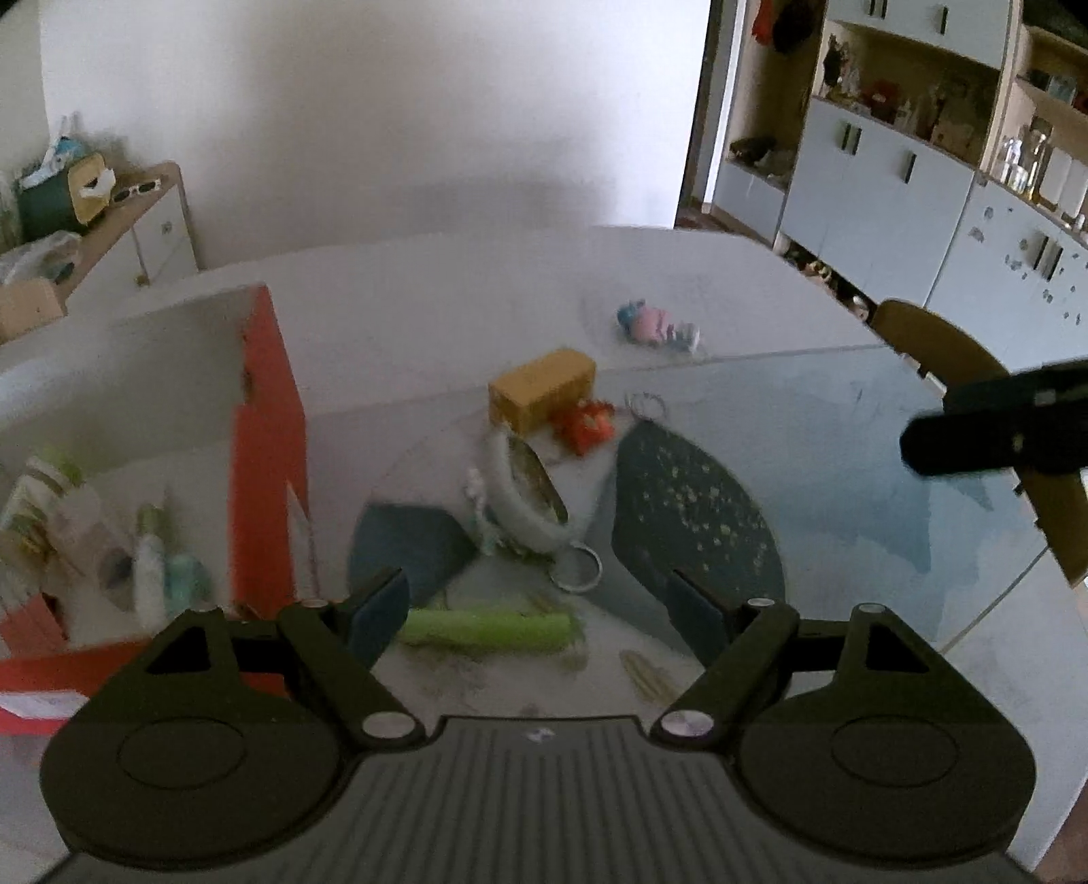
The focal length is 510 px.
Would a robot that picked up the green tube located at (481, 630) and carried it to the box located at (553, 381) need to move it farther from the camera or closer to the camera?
Farther.
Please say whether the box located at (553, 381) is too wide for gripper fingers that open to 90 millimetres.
No.
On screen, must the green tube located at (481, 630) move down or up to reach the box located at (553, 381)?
Up.
